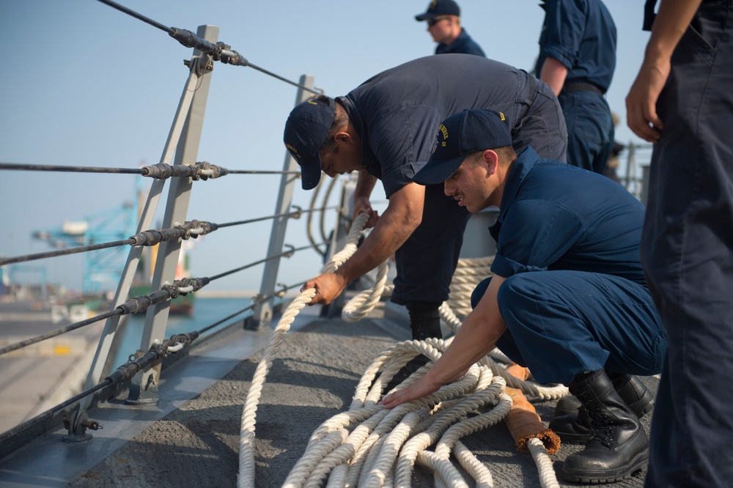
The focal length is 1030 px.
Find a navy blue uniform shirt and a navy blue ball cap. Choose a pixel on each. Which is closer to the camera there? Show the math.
Navy blue uniform shirt: pixel (424, 105), depth ≈ 288.8 cm
Navy blue ball cap: pixel (463, 142), depth ≈ 251.5 cm
Depths: 251.5 < 288.8
Closer: navy blue ball cap
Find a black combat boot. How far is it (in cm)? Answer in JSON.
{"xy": [608, 434], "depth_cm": 237.5}
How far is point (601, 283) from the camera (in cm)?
242.1
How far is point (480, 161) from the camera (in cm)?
254.3
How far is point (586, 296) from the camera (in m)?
2.38
